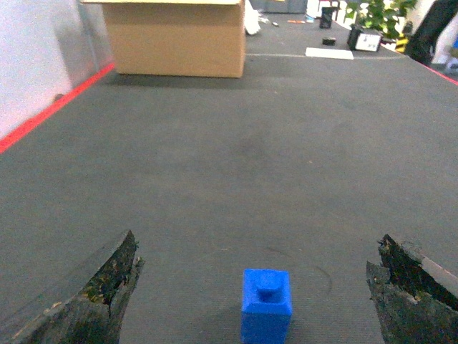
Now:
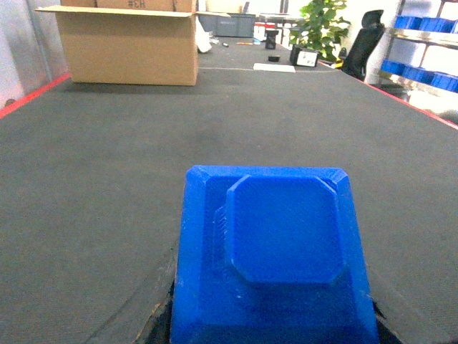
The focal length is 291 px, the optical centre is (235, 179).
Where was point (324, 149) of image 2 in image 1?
[389, 168]
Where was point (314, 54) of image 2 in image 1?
[377, 36]
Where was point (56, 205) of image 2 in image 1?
[91, 231]
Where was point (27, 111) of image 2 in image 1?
[72, 109]
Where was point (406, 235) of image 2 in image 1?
out of view
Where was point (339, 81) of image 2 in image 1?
[406, 71]
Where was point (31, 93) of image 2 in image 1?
[77, 87]
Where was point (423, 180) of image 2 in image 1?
out of view
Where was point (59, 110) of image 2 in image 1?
[102, 107]
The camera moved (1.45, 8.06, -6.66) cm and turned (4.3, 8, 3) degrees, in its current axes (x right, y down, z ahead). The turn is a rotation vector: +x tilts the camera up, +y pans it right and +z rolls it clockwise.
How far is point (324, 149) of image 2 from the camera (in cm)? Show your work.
Same point in image 1: (389, 168)
Lens distortion: small
Corrected for the turn = (389, 168) rotated by (-4.3, -8, -3) degrees = (340, 183)
Parallax in y = 183 − 149 = 34 px
Pixels from centre = 183 − 179 = 4 px
Depth = (focal length × move down − pixels from centre × move ahead) / parallax = (291 × 8.06 − 4 × (-6.66)) / 34 = (2345.46 − (-26.64)) / 34 = 2372.1 / 34 = 69.8 cm
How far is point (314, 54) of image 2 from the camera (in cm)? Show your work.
Same point in image 1: (377, 36)
Lens distortion: small
Corrected for the turn = (377, 36) rotated by (-4.3, -8, -3) degrees = (320, 63)
Parallax in y = 63 − 54 = 9 px, too small to triangulate
Estimated depth ≈ 156.3 cm
